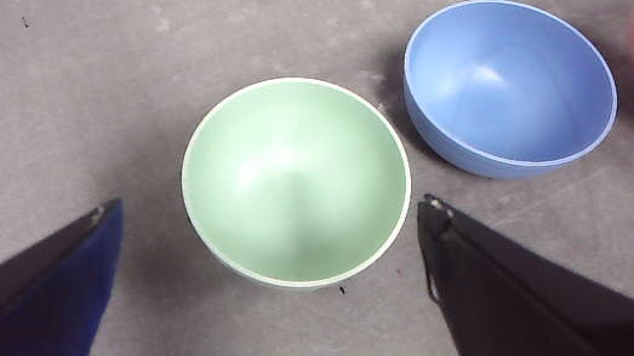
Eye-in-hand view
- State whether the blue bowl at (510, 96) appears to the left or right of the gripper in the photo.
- right
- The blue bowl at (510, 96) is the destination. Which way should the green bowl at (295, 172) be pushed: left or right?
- right
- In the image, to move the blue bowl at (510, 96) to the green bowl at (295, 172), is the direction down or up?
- down
